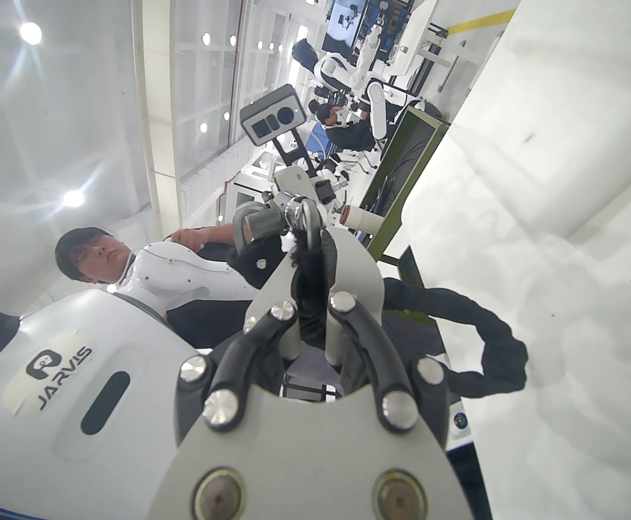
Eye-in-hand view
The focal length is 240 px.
The distance between the camera and pixel [373, 342] comes out to seventy-three millimetres.
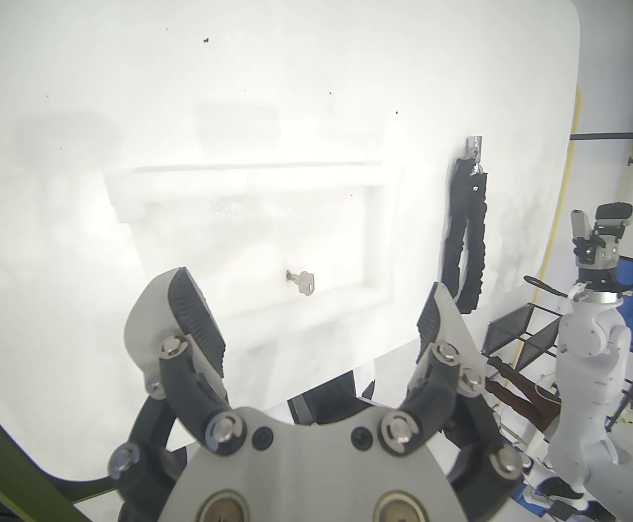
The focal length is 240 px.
The distance between the camera and pixel [93, 68] comes out to one hundred fifty-two millimetres.
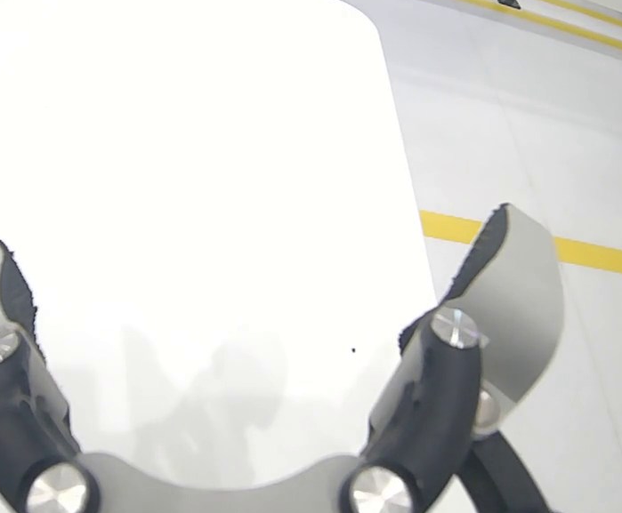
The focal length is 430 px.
The distance between the camera and pixel [529, 17] comes out to two thousand three hundred fourteen millimetres.
